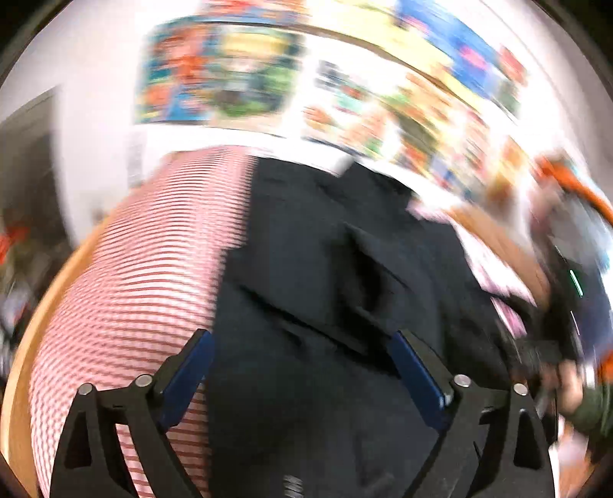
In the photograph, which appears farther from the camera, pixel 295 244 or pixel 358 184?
pixel 358 184

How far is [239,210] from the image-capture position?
0.973ft

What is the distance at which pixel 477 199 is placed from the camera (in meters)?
0.84

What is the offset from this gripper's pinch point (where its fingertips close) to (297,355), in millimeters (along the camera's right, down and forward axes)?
(-4, 36, 50)

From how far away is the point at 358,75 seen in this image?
0.53m

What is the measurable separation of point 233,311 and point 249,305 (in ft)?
0.05

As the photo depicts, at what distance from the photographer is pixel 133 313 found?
6.51 inches

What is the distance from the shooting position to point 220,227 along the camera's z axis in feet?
0.88

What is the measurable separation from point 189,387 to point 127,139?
871 mm

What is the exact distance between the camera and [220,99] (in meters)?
0.54

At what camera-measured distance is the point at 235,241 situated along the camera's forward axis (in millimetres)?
260

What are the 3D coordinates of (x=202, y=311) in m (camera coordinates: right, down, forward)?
(-0.087, 0.039, 0.188)

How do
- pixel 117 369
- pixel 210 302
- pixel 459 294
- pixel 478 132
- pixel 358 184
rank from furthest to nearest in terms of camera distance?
pixel 478 132, pixel 358 184, pixel 459 294, pixel 210 302, pixel 117 369

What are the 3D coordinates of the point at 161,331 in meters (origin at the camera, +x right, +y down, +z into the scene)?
(-0.115, 0.053, 0.163)

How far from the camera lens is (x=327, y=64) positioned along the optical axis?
19.97 inches

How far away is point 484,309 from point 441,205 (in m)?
0.66

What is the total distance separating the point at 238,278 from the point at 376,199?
0.39 meters

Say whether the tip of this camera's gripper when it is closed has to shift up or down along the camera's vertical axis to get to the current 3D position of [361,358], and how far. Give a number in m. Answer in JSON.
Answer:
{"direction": "down", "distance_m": 0.046}

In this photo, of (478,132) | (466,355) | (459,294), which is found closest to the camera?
(466,355)

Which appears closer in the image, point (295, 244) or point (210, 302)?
point (210, 302)

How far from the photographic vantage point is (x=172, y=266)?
210mm

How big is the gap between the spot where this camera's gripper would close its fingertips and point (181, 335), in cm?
10.6

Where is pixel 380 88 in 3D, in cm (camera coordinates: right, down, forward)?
(24.6, -56.3, 56.1)

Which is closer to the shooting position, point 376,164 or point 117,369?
point 117,369

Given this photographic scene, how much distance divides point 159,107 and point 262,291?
727 millimetres

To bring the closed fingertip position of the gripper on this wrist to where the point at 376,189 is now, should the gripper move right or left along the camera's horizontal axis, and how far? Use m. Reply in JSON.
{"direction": "right", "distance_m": 0.171}

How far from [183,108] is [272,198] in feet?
1.79
